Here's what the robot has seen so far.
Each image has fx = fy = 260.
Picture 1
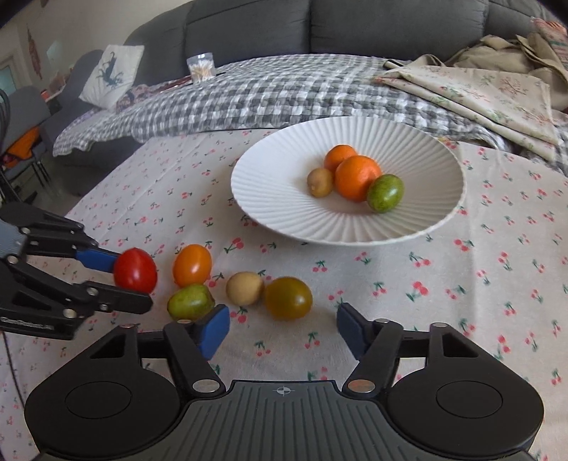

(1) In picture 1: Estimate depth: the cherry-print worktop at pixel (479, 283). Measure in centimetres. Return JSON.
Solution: {"value_cm": 15.8}
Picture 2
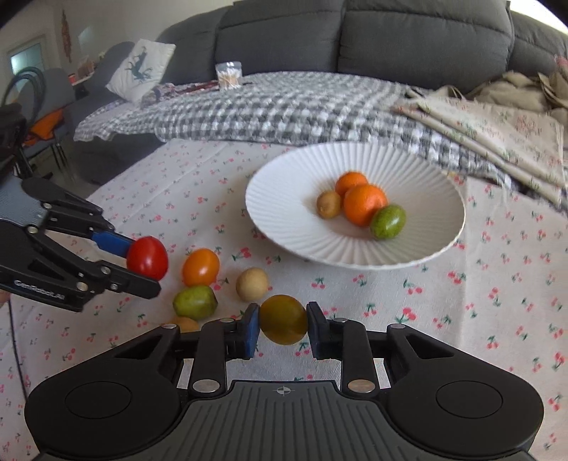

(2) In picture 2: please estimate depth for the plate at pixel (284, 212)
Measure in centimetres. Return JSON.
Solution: {"value_cm": 25.1}
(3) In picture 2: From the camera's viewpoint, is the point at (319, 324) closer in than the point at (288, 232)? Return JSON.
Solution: {"value": true}
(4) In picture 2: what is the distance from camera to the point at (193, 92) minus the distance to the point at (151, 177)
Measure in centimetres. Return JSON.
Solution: {"value_cm": 40.6}
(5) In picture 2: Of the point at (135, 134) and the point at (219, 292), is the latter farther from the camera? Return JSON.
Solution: {"value": false}
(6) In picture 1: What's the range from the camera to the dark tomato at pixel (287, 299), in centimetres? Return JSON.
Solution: {"value_cm": 16.3}
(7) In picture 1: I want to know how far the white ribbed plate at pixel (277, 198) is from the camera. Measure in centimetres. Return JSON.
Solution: {"value_cm": 23.0}
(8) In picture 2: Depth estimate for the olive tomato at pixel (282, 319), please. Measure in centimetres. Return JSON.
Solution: {"value_cm": 12.7}
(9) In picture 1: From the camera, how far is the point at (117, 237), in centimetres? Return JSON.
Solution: {"value_cm": 28.1}
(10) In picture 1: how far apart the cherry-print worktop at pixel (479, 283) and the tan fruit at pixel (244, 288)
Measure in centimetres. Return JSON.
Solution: {"value_cm": 17.4}
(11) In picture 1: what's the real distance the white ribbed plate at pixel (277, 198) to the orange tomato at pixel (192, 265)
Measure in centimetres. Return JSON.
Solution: {"value_cm": 9.3}
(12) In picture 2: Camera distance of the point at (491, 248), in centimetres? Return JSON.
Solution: {"value_cm": 21.2}
